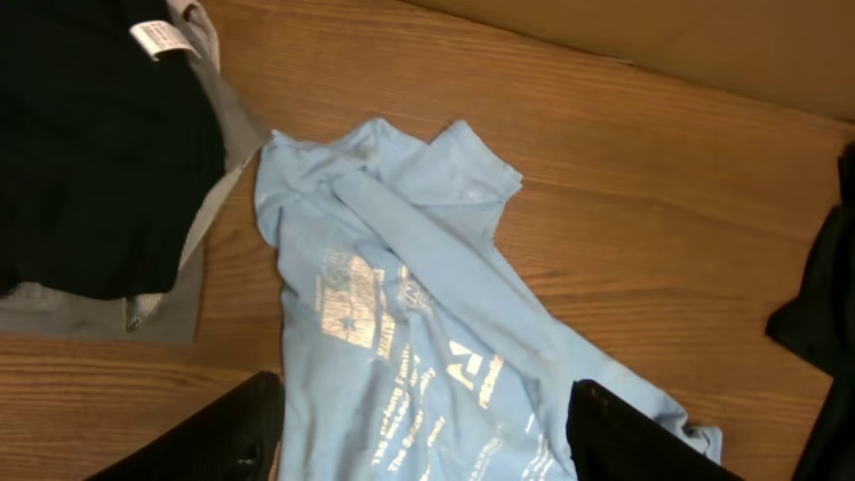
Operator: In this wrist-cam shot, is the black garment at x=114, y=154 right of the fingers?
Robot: No.
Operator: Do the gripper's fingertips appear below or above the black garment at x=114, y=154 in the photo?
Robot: Below.
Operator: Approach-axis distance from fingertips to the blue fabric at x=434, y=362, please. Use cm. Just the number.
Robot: 26.2
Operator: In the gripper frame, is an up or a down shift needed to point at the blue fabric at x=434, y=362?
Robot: down
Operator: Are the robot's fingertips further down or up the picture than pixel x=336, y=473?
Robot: Up.
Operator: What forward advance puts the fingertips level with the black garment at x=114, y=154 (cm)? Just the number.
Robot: 18.5
